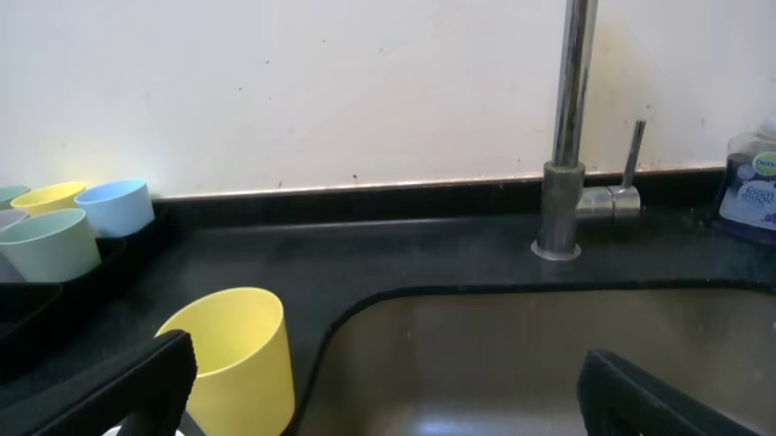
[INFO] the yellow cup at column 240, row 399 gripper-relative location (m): 0.082 left; 0.113 down; 0.075 forward
